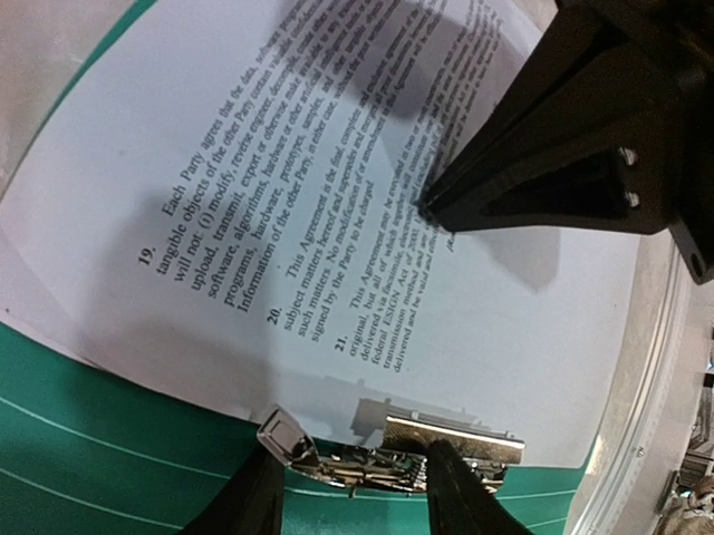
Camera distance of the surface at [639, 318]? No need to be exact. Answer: 0.24 meters.
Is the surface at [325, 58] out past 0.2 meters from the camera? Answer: no
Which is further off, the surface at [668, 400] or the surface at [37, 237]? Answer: The surface at [668, 400] is the farther one.
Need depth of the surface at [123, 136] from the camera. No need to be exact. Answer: Somewhere near 0.08 meters.
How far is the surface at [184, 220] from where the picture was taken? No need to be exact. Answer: 0.09 meters from the camera.
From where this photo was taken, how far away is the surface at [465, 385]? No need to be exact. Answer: It's 0.13 meters away.
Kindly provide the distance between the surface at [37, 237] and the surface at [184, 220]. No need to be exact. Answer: My estimate is 0.04 meters.
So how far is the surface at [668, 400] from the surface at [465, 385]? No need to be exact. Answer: I get 0.40 meters.
